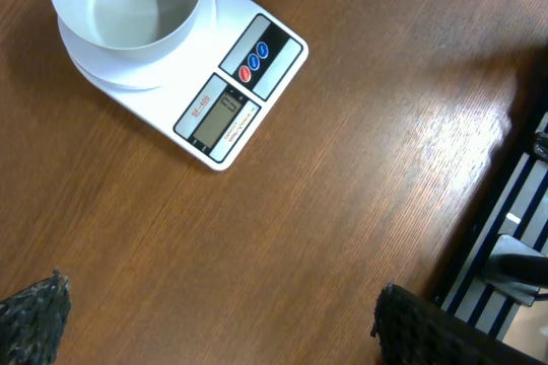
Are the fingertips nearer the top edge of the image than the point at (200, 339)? yes
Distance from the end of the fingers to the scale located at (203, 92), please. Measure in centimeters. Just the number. 24.2
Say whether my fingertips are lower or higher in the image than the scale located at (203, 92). lower
